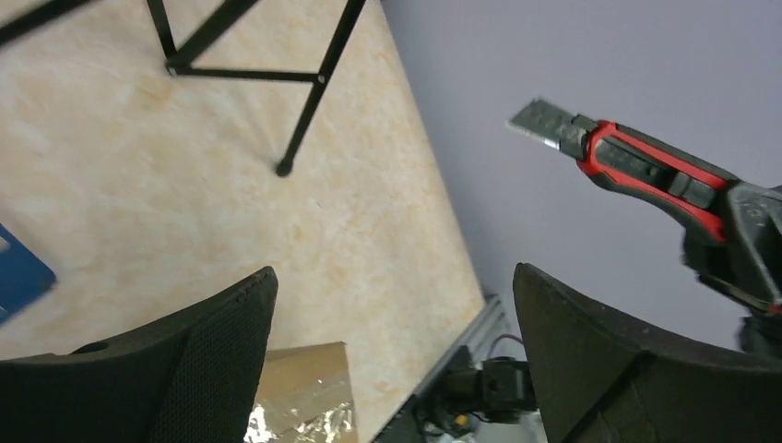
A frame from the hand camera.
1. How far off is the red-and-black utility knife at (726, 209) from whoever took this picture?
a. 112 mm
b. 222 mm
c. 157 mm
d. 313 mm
b. 222 mm
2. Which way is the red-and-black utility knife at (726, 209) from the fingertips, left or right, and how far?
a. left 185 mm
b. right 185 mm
b. right 185 mm
